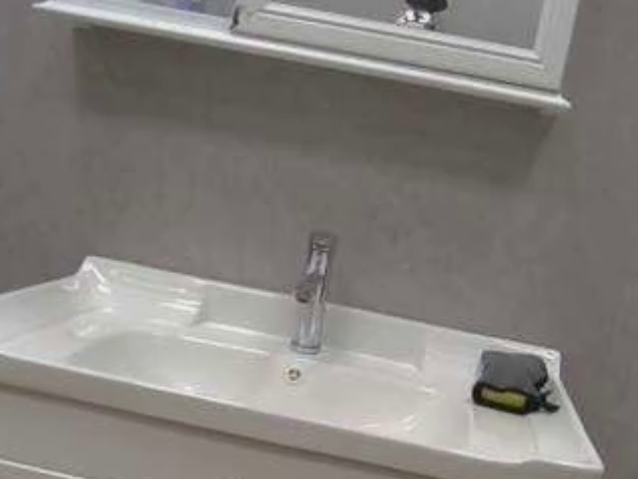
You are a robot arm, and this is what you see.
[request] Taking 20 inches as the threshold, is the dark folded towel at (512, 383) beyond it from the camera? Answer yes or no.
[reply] yes
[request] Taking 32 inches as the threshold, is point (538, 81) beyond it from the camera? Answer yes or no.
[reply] yes
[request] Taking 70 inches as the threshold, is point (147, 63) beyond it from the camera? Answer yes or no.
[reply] no
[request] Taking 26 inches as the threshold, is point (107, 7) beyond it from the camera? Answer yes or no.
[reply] yes
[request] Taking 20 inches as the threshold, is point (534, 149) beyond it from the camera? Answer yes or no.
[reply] yes
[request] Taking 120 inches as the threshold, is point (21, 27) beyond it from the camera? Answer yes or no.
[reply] no
